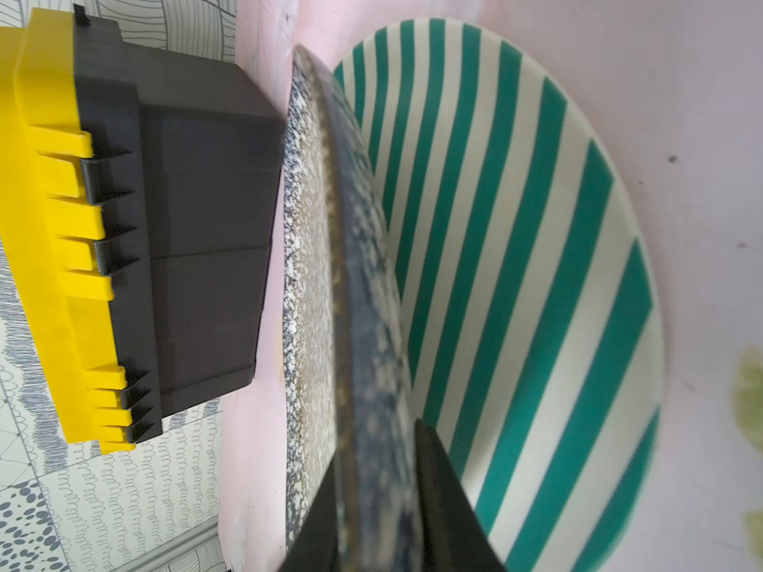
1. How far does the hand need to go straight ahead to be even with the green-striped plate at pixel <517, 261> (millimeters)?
Close to 57mm.
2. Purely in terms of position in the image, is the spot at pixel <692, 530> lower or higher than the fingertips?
The spot at pixel <692, 530> is lower in the image.
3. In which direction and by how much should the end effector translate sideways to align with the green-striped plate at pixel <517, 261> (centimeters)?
4.9cm right, approximately.
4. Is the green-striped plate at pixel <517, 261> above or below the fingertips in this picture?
The green-striped plate at pixel <517, 261> appears above the fingertips in the picture.
